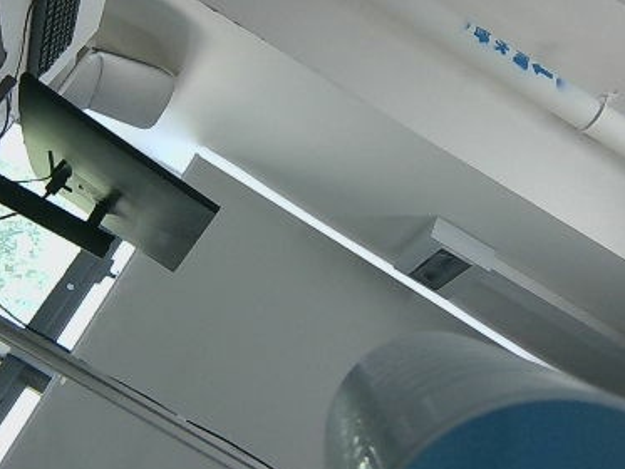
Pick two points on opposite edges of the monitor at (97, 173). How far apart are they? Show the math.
Real size: about 31.5 cm
Edge pixels: (21, 121), (195, 242)
Apparent size = sqrt((195 - 21)^2 + (242 - 121)^2) = 212 px
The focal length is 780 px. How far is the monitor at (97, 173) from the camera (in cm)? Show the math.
Depth = focal length * real size / apparent size = 780 * 31.5 / 212 = 115.9 cm
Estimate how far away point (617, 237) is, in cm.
248.8
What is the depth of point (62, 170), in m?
1.235
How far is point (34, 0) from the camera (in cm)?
131.1
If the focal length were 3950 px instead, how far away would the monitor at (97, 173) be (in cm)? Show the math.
Depth = focal length * real size / apparent size = 3950 * 31.5 / 212 = 586.9 cm
